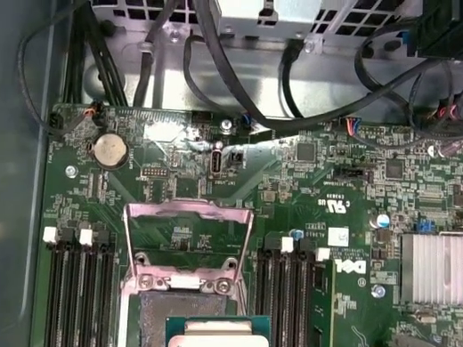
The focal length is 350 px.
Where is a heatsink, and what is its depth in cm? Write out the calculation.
Location: (441, 264)
Edge pixels: (441, 304), (443, 234)
Size in the image = √((443 - 441)² + (304 - 234)²) = 70 px
Actual size ≈ 4.2 cm
Depth = focal length · actual size / size in the image = 350 · 4.2 / 70 = 21.0 cm
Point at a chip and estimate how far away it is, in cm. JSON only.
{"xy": [306, 150], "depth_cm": 22.6}
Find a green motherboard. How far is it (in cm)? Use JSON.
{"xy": [318, 260], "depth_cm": 20.3}
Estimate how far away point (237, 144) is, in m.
0.226
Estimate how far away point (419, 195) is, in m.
0.227
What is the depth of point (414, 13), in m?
0.212
